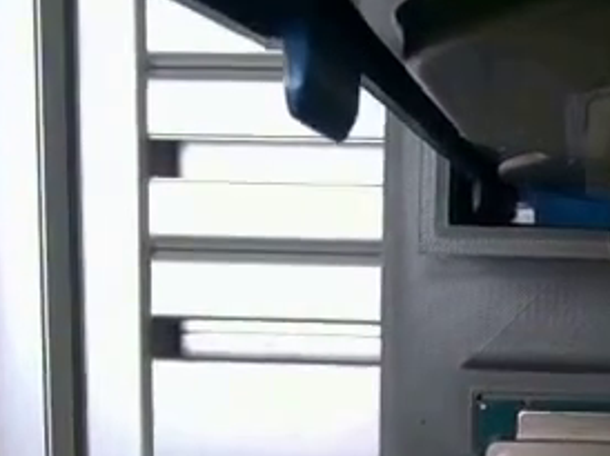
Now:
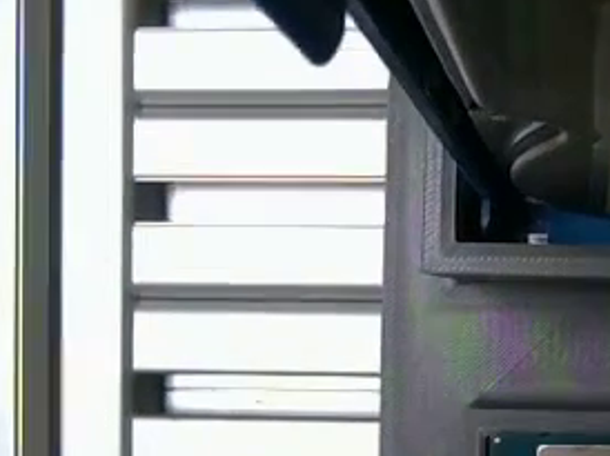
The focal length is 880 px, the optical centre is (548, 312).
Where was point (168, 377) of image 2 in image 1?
[183, 321]
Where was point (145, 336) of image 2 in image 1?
[162, 285]
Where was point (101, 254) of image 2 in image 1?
[118, 220]
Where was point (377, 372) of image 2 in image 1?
[378, 321]
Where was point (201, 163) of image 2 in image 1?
[212, 123]
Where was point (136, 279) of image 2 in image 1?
[153, 231]
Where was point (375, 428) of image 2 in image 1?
[377, 373]
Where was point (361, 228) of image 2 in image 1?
[364, 185]
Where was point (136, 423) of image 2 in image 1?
[155, 364]
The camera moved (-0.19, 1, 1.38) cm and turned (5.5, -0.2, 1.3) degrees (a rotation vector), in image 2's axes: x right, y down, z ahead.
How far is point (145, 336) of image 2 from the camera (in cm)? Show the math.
In image 1: (162, 285)
Lens distortion: small
Corrected for the turn = (162, 285) rotated by (-5.5, 0.2, -1.3) degrees = (165, 378)
Disparity in y = 378 - 336 = 42 px
Pixels from centre = 378 - 312 = 66 px
Depth = (focal length * move down - pixels from centre * move ahead) / disparity = (880 * 1 - 66 * 1.38) / 42 = (880 - 91.08) / 42 = 788.92 / 42 = 18.8 cm
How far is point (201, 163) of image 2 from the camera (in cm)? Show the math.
In image 1: (212, 123)
Lens distortion: small
Corrected for the turn = (212, 123) rotated by (-5.5, 0.2, -1.3) degrees = (217, 217)
Disparity in y = 217 - 163 = 54 px
Pixels from centre = 217 - 312 = -95 px
Depth = (focal length * move down - pixels from centre * move ahead) / disparity = (880 * 1 - (-95) * 1.38) / 54 = (880 - (-131.1)) / 54 = 1011.1 / 54 = 18.7 cm
